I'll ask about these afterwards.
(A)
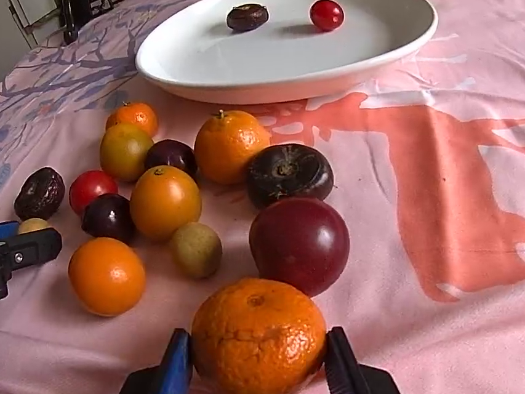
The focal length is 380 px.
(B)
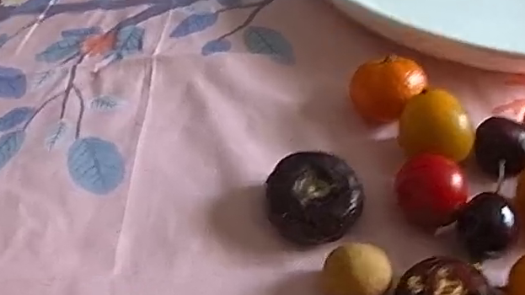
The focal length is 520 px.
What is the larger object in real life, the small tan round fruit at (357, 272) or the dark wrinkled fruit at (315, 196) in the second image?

The dark wrinkled fruit

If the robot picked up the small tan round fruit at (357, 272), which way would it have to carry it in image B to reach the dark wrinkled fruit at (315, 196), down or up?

Up

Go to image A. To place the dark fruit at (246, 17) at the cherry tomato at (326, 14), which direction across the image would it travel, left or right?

Right

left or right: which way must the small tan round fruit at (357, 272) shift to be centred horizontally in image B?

Left

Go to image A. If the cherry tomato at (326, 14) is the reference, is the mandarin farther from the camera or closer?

Closer

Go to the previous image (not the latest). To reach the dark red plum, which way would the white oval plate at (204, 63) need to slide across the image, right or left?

Right

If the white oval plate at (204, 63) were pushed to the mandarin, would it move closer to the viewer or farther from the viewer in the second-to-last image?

Closer

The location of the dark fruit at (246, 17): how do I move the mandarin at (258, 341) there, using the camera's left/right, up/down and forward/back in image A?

Left 0.013 m; up 0.239 m; forward 0.207 m

